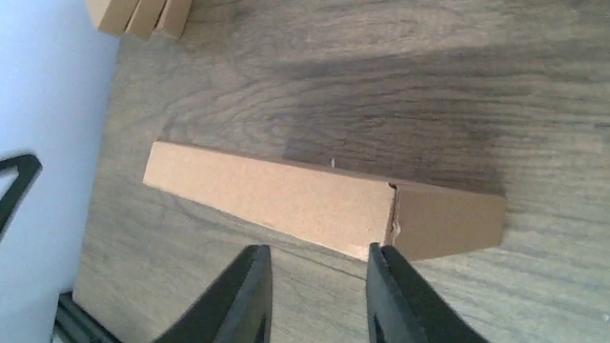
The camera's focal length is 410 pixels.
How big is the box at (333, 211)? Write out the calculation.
Actual size ≈ 23.4 cm
Edge pixels: (143, 179), (500, 239)
Size in pixels = sqrt((500 - 143)^2 + (239 - 179)^2) = 362 px
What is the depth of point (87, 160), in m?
0.72
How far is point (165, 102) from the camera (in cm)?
55.8
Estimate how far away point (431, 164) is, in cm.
29.0
